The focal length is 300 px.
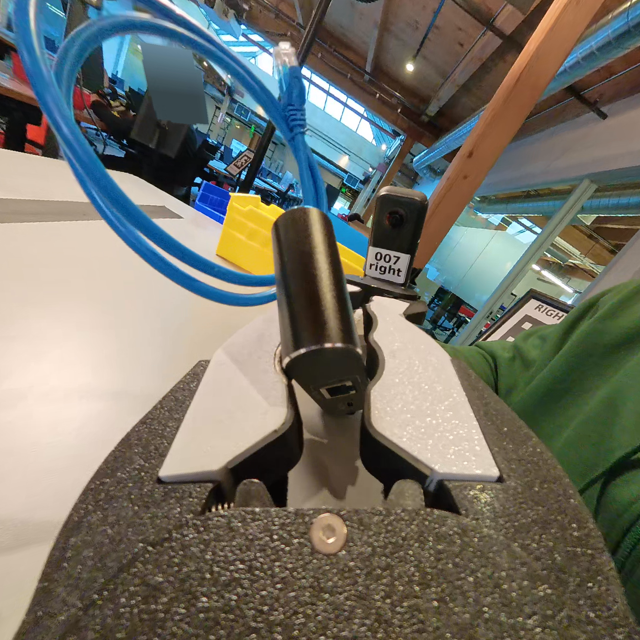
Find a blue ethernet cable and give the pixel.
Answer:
(100, 180)

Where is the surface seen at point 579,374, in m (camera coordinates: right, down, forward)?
(0.272, 0.058, 0.304)

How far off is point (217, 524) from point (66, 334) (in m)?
0.23

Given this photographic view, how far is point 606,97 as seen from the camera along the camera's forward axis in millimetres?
2877

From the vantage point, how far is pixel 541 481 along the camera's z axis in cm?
5.9

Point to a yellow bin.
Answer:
[243,234]

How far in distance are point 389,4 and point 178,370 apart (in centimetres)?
532.2

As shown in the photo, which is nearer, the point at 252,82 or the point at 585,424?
the point at 252,82

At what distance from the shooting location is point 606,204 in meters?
2.87

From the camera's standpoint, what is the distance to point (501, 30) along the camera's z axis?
114.42 inches

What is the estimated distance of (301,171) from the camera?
118mm

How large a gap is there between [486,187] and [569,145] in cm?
138.3

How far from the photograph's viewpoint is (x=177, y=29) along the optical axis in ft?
0.34

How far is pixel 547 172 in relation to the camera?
3.21 metres

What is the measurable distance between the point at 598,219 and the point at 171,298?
16.738ft

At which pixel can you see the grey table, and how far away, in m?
[69,319], 0.230 m

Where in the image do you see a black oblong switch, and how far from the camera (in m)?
(313, 288), 0.087 m

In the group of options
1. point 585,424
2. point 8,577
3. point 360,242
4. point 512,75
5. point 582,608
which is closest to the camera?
point 582,608

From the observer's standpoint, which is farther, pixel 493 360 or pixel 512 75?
pixel 512 75

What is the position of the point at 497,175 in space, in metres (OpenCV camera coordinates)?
(2.565, -2.083, 4.327)

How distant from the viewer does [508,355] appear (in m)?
0.41
